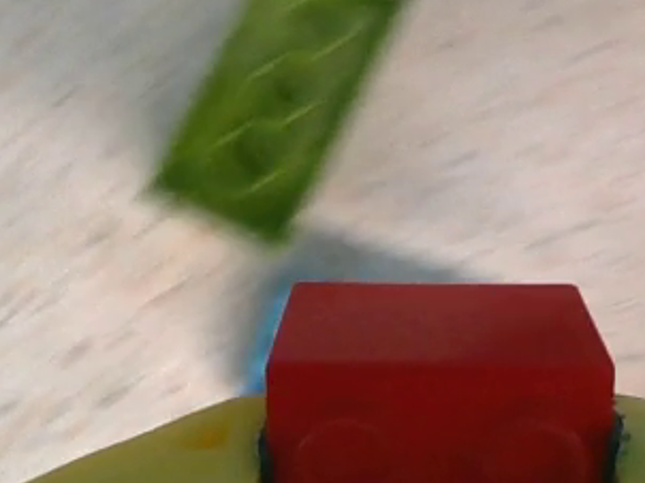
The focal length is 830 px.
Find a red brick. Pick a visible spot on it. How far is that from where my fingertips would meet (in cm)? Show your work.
Where the fingertips would meet: pixel (438, 445), depth ~ 9.3 cm
Red brick: pixel (438, 422), depth ~ 7.6 cm
Ahead = object depth - fingertip depth = 7.6 - 9.3 = -1.7 cm
Right of the fingertips ~ 0.0 cm
Down from the fingertips ~ -0.8 cm
Distance = sqrt(ahead**2 + right**2 + down**2) = sqrt((-1.7)**2 + 0.0**2 + (-0.8)**2) = 1.9 cm
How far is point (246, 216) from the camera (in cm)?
17.3
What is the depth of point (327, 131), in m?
0.176
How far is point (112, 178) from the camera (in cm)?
18.6
